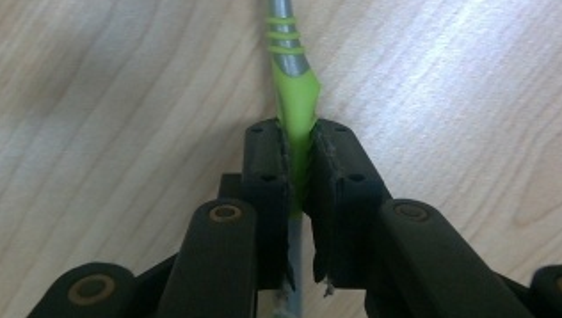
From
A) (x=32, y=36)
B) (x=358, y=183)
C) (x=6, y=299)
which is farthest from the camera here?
(x=6, y=299)

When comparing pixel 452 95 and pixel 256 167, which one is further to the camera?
pixel 452 95

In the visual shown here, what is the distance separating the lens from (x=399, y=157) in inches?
4.35

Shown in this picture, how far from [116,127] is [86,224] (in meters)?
0.032

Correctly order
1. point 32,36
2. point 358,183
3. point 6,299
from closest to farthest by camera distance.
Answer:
point 358,183, point 32,36, point 6,299

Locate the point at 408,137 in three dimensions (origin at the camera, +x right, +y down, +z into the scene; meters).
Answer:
(0.035, -0.006, 0.109)

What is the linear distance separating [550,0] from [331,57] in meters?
0.058

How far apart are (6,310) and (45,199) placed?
0.041 metres

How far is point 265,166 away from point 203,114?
0.115ft

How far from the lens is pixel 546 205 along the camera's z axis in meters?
0.116

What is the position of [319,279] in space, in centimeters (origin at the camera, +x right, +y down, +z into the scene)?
(0.8, 2.7, 8.8)

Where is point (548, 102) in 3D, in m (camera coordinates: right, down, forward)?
(0.073, -0.016, 0.108)

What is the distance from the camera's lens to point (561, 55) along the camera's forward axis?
0.345 ft

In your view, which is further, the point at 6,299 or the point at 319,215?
the point at 6,299

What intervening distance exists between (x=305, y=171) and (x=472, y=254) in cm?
3.9

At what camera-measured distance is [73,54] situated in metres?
0.098

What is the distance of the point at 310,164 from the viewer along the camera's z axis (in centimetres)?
9.0

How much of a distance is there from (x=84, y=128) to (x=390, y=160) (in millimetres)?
86

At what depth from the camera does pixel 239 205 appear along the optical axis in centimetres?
7.4

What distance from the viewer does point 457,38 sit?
0.337ft

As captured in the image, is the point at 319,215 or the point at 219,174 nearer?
the point at 319,215

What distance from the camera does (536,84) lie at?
10.7cm

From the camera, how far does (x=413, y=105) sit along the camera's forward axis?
0.107 m
